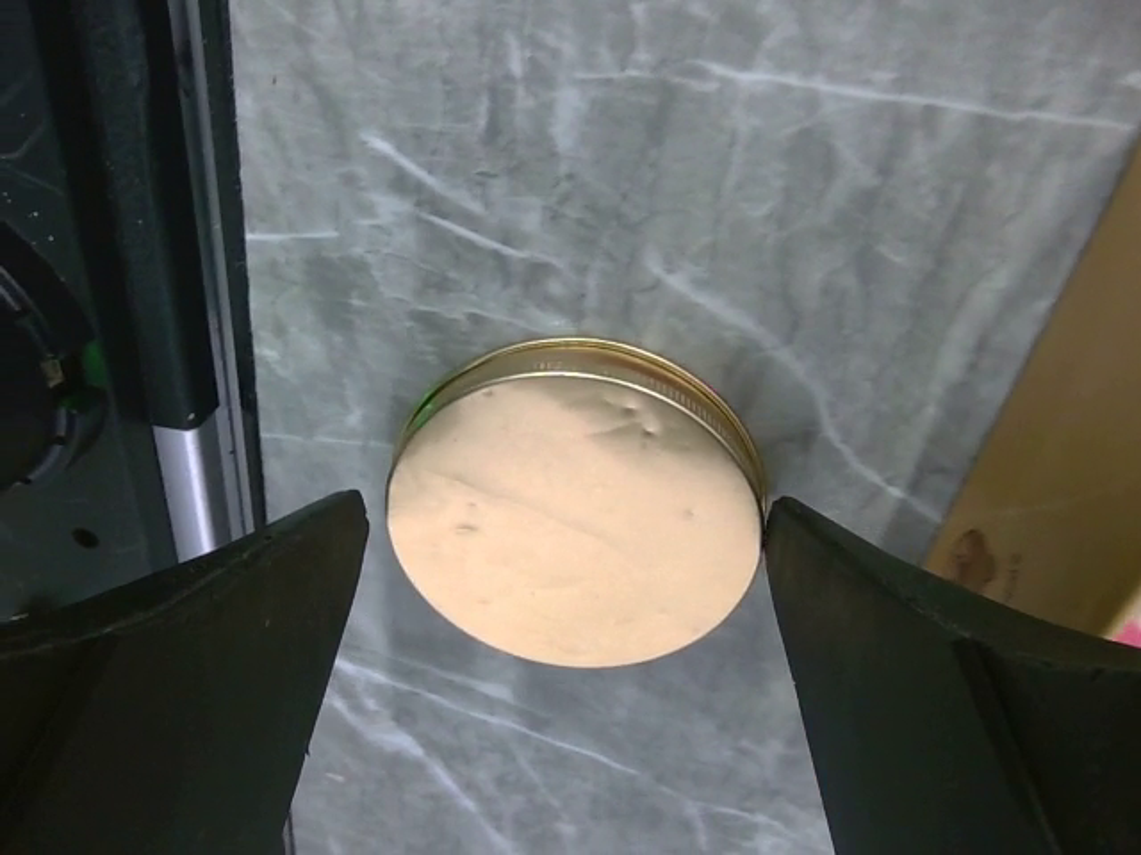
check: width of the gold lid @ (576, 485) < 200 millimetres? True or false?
true

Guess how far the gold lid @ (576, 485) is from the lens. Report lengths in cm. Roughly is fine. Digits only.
14

